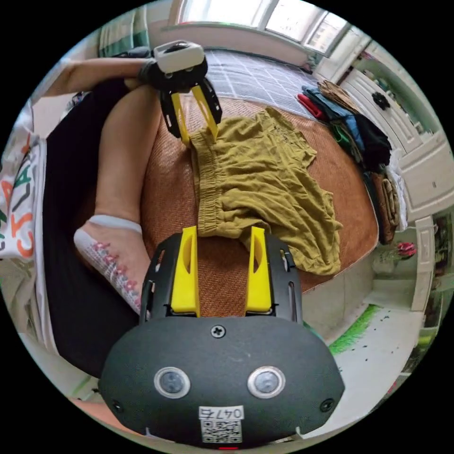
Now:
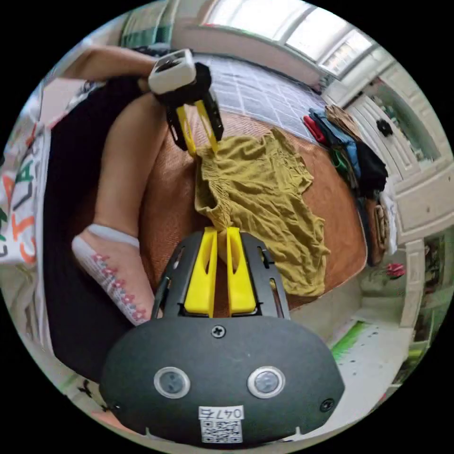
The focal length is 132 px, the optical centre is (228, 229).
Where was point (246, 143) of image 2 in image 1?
[240, 123]
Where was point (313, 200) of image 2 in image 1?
[319, 174]
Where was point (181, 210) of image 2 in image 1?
[182, 192]
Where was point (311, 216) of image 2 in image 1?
[320, 190]
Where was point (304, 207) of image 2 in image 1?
[311, 181]
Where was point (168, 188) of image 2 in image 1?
[166, 173]
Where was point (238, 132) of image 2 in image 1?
[232, 114]
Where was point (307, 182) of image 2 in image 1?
[311, 157]
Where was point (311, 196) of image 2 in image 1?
[317, 171]
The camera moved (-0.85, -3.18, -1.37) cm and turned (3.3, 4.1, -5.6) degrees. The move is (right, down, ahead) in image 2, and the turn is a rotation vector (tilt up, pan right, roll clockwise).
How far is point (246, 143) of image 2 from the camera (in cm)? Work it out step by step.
Same point in image 1: (240, 123)
Lens distortion: too large to triangulate
Depth by eye ≈ 36.2 cm
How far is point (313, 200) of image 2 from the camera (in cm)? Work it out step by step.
Same point in image 1: (319, 174)
Lens distortion: too large to triangulate
Depth by eye ≈ 43.1 cm
